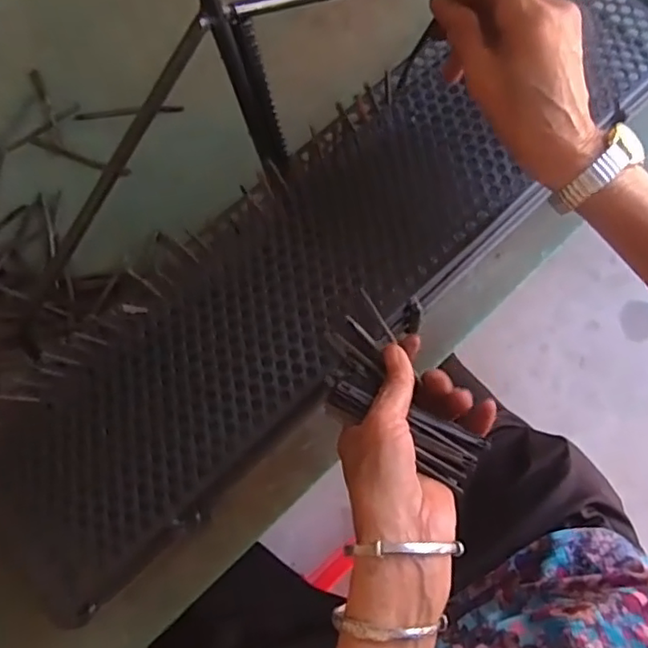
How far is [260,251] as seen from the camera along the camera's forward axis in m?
0.439

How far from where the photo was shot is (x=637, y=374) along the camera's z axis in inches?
42.13

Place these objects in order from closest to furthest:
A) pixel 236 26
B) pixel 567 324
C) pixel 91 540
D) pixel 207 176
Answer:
pixel 236 26, pixel 91 540, pixel 207 176, pixel 567 324

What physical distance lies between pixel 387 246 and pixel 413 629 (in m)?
0.240

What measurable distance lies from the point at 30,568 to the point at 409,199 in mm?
356

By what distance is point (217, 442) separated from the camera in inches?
16.00

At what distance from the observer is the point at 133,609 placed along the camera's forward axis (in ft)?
1.510

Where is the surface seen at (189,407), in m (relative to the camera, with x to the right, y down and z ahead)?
(-0.089, 0.055, 0.417)

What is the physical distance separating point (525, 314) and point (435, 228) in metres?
0.745

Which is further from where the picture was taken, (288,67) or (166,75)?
(288,67)

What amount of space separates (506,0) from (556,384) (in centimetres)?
89.1

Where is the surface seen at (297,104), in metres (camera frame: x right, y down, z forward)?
(-0.024, -0.200, 0.548)

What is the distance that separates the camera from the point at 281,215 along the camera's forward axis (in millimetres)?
443

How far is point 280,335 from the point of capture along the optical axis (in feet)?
1.385

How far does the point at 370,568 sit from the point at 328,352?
14.6 cm

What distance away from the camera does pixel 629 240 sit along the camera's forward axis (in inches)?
13.94

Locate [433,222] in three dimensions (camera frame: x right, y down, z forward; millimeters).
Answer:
(79, -73, 430)

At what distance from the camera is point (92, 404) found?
1.377 feet

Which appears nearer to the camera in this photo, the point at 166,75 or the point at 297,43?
the point at 166,75

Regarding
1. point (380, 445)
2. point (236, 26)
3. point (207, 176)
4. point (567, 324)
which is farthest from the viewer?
point (567, 324)

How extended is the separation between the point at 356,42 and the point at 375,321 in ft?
1.004

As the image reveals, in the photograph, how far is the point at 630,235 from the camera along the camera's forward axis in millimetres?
352
